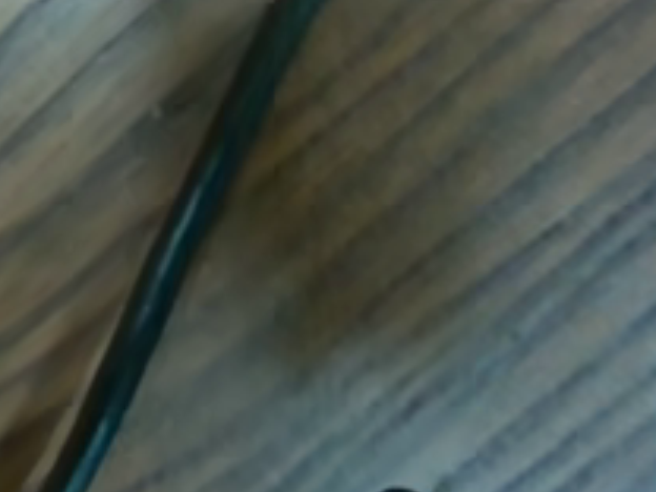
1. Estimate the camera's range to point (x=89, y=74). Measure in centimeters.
11.4 centimeters
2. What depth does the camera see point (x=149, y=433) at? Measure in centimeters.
12.6 centimeters
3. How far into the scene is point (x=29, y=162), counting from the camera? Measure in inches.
4.6 inches
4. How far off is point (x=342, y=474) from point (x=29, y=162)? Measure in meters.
0.053 meters
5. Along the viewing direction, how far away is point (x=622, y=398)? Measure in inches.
5.0 inches
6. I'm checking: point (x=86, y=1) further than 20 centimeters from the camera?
no
